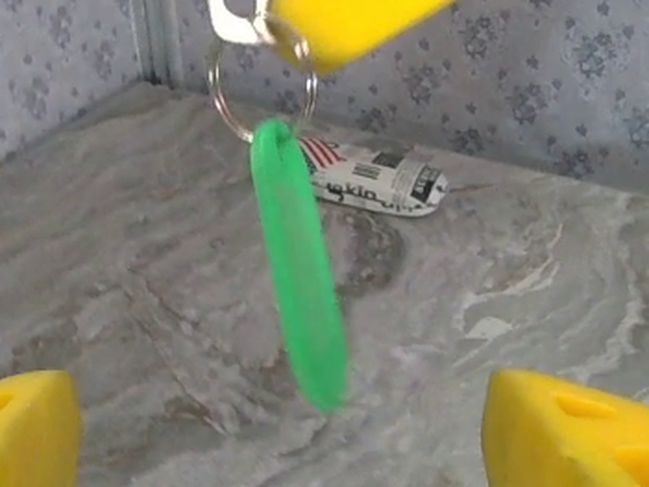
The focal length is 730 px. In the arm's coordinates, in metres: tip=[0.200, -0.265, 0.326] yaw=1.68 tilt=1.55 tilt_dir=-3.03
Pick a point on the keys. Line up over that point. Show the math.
Keys: pixel (298, 267)
Going straight down, the gripper lands: below the image
Error right in the image ≈ 0.003 m
Error up in the image ≈ 0.027 m
Image right, in the arm's axes = (cos(yaw), sin(yaw)) = (cos(1.68), sin(1.68)) = (-0.109, 0.994)
Image up, in the arm's axes = (-sin(yaw), cos(yaw)) = (-0.994, -0.109)
Move = error right × image right + error up × image up = 0.003 × (-0.109, 0.994) + 0.027 × (-0.994, -0.109) = (-0.027, 0.000) m
New position = tip + move = (0.200, -0.265) + (-0.027, 0.000) = (0.173, -0.265) m
Distance to move = √((-0.027)² + 0.000²) = 0.027 m
Lined up before moving (within 0.02 m)? 0.027 ≥ 0.02, so no
